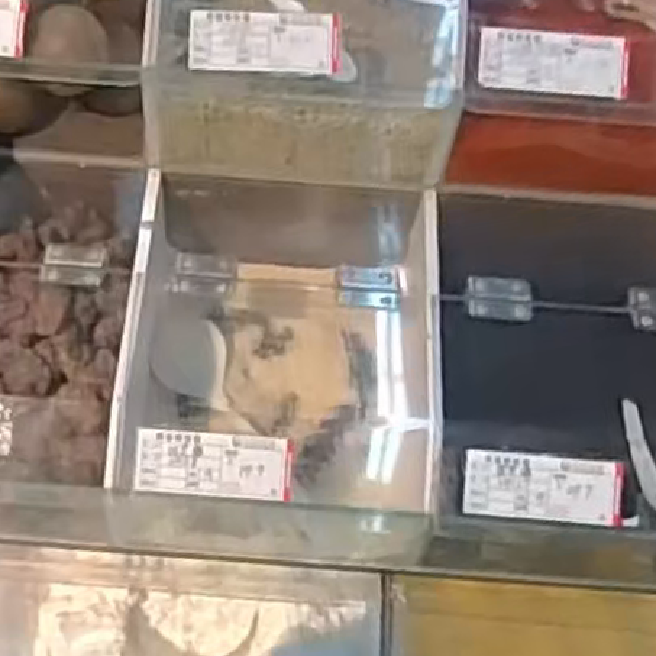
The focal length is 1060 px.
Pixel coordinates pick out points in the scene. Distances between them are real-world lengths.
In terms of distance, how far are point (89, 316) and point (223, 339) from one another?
11.8cm

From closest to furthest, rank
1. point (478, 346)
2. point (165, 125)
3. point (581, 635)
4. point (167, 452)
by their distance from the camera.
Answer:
point (167, 452) < point (165, 125) < point (478, 346) < point (581, 635)

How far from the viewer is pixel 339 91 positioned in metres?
0.709

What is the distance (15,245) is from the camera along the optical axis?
74.1cm

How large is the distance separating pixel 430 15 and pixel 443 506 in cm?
35.2

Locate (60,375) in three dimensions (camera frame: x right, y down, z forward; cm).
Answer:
(-17.7, 3.2, 68.8)

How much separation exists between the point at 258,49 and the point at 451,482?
29.8 centimetres

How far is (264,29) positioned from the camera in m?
0.672

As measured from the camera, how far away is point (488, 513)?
0.657m

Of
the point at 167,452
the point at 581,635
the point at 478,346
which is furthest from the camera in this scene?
the point at 581,635

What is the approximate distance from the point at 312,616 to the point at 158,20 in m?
0.466

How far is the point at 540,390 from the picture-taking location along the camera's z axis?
2.553 ft

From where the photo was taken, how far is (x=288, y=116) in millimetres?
718

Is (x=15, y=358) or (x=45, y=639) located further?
(x=45, y=639)

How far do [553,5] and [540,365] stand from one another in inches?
11.95

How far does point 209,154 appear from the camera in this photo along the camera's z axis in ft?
2.402

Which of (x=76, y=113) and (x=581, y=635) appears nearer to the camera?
(x=76, y=113)

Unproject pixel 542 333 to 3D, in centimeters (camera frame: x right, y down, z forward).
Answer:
(15.5, 0.4, 78.0)

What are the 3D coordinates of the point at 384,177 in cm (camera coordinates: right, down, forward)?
(3.9, -10.6, 74.9)

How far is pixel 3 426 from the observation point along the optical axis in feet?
2.103

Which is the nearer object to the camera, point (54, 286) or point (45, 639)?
point (54, 286)

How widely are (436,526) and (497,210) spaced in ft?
1.016

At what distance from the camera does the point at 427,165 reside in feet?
2.433
